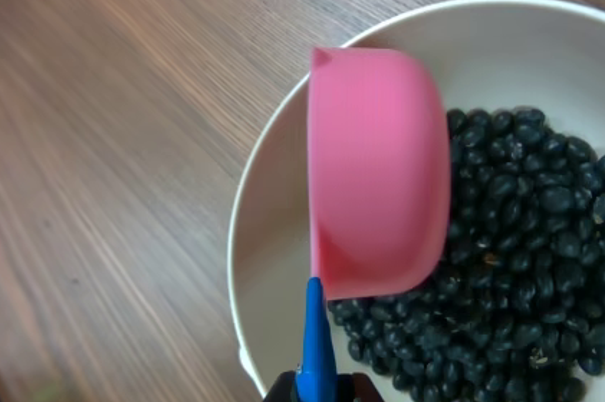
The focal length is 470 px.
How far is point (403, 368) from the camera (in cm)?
20.3
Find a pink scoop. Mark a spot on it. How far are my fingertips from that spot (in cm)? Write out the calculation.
Where the fingertips would meet: pixel (326, 395), depth ~ 9.5 cm
Pink scoop: pixel (378, 144), depth ~ 10.4 cm
Forward = object depth - fingertip depth = 10.4 - 9.5 = 0.9 cm
Right of the fingertips ~ 1.2 cm
Down from the fingertips ~ -5.3 cm
Total distance = sqrt(forward**2 + right**2 + down**2) = sqrt(0.9**2 + 1.2**2 + (-5.3)**2) = 5.5 cm
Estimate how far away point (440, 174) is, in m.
0.109
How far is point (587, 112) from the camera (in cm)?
16.7
